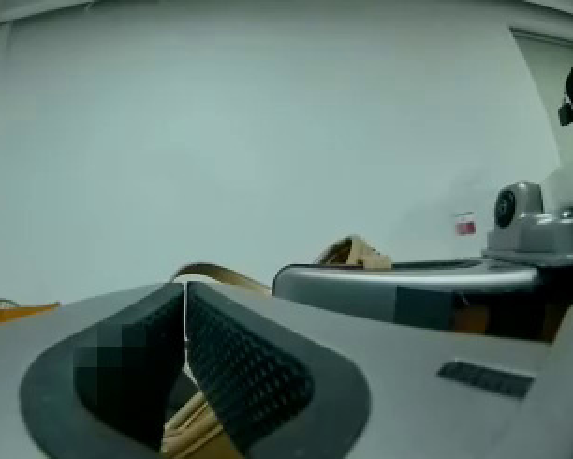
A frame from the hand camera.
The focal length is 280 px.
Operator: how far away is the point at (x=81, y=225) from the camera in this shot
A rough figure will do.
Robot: That's 1.3 metres.
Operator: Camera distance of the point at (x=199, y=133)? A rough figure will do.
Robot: I'd say 1.4 metres.
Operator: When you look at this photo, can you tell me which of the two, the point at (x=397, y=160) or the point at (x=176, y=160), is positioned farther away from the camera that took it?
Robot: It's the point at (x=397, y=160).
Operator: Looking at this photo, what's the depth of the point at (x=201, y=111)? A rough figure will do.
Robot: Around 1.4 metres.
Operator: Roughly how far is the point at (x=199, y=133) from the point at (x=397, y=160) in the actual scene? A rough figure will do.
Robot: My estimate is 1.1 metres.
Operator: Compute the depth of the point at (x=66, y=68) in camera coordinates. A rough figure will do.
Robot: The depth is 1.2 metres.
